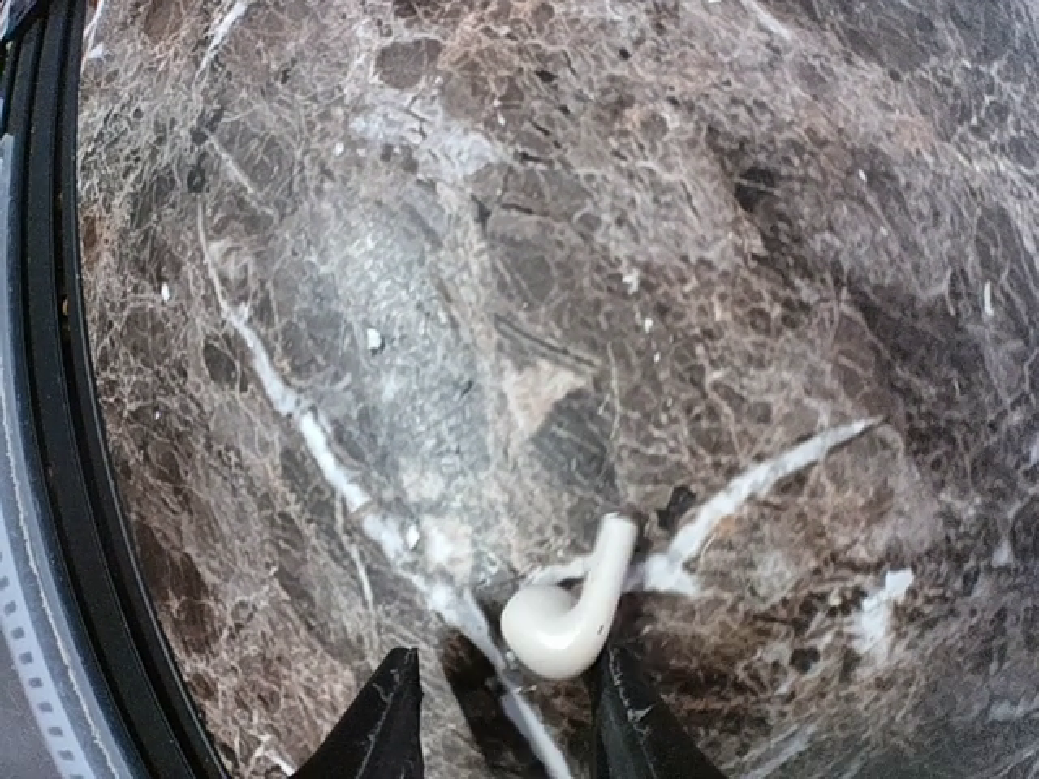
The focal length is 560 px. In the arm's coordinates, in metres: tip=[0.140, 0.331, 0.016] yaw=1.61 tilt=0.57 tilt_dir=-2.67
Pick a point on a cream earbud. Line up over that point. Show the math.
Cream earbud: pixel (554, 632)
Going straight down, the gripper lands at: (515, 659)
Offset right in the picture ≈ 0.008 m
Offset up in the picture ≈ 0.009 m
Picture right, in the arm's axes = (cos(yaw), sin(yaw)) = (cos(1.61), sin(1.61)) = (-0.039, 0.999)
Picture up, in the arm's axes = (-sin(yaw), cos(yaw)) = (-0.999, -0.039)
Move = offset right * picture right + offset up * picture up = 0.008 * (-0.039, 0.999) + 0.009 * (-0.999, -0.039) = (-0.009, 0.008) m
New position = tip + move = (0.140, 0.331) + (-0.009, 0.008) = (0.131, 0.339) m
Length of the move = sqrt((-0.009)^2 + 0.008^2) = 0.012 m
Lined up before the move (within 0.02 m)? 0.012 < 0.02, so yes
